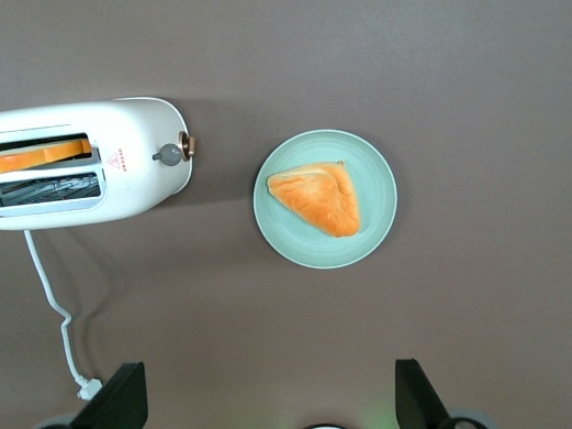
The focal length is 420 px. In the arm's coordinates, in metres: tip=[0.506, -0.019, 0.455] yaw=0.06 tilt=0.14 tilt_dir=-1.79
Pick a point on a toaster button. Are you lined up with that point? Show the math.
Toaster button: at (169, 153)
Where the gripper would land: (306, 167)
Error right in the picture ≈ -0.145 m
Error up in the picture ≈ 0.037 m
Picture right, in the arm's axes = (cos(yaw), sin(yaw)) = (cos(0.06), sin(0.06)) = (0.998, 0.060)
Picture up, in the arm's axes = (-sin(yaw), cos(yaw)) = (-0.060, 0.998)
Move = error right × picture right + error up × picture up = -0.145 × (0.998, 0.060) + 0.037 × (-0.060, 0.998) = (-0.147, 0.028) m
New position = tip + move = (0.506, -0.019) + (-0.147, 0.028) = (0.359, 0.009) m
Length of the move = √((-0.147)² + 0.028²) = 0.150 m
Lined up (within 0.02 m)? 0.150 ≥ 0.02, so no
